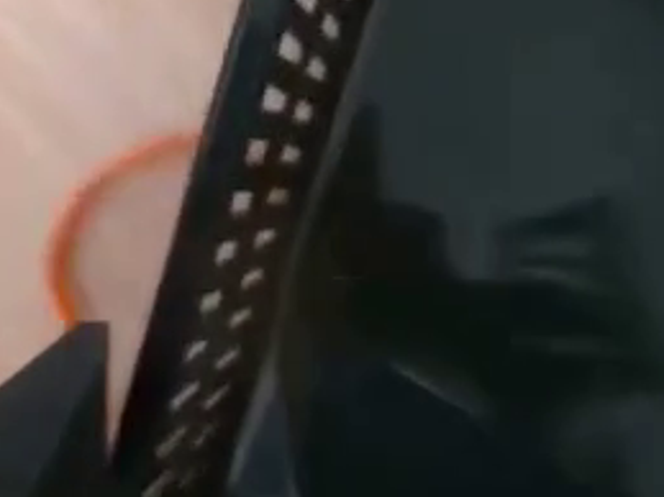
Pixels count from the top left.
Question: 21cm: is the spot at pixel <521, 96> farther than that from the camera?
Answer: no

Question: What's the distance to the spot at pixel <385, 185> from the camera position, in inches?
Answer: 6in

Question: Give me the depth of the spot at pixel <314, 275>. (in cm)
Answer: 15cm

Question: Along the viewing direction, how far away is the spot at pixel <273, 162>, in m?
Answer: 0.11m

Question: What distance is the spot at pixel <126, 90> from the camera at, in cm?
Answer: 15cm

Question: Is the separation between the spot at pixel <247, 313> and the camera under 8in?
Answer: yes

